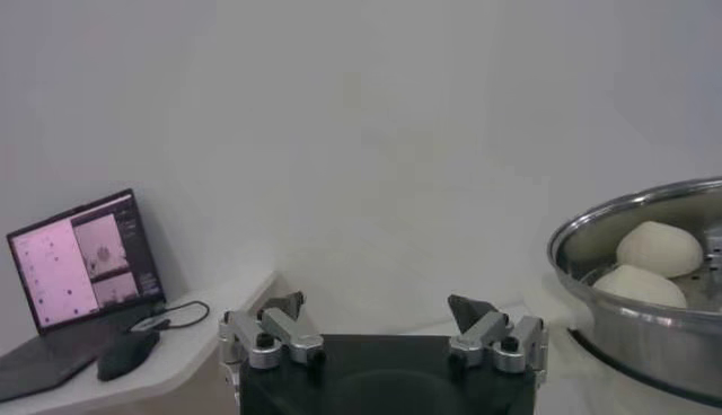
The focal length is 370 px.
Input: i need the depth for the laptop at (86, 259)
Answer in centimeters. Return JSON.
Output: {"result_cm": 81.4}
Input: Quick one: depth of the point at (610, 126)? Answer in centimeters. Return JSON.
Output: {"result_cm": 63.1}
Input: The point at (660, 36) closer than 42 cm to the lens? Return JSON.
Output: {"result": false}
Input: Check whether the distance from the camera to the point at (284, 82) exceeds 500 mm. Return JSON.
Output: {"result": true}
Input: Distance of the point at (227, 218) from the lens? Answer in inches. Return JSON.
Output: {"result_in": 30.8}
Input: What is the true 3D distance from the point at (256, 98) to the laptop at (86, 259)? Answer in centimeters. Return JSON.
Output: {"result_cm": 52.9}
